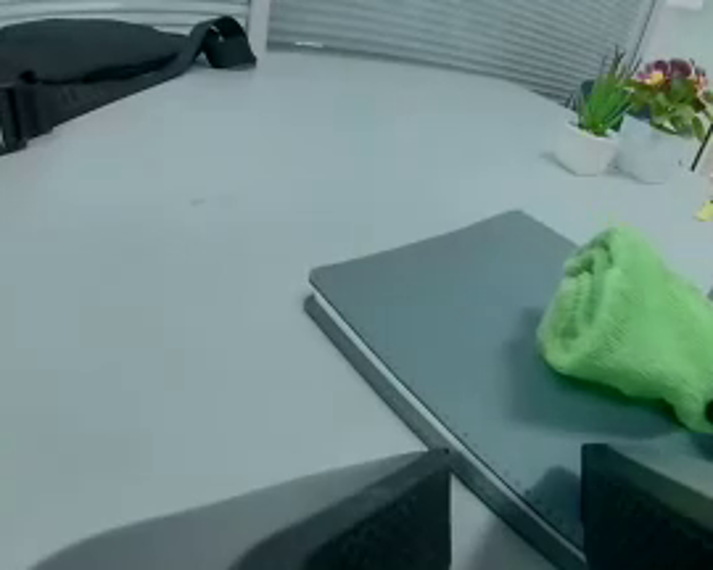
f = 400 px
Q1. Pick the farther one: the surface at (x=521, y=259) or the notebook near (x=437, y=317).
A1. surface at (x=521, y=259)

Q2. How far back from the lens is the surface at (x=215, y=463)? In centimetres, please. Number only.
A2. 11.7

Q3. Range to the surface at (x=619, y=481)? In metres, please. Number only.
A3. 0.078

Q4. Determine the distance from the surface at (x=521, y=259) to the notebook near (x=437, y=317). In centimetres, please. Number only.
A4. 6.9

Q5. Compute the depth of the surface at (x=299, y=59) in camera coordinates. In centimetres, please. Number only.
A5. 66.2

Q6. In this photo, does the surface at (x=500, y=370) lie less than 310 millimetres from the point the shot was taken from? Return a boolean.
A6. True

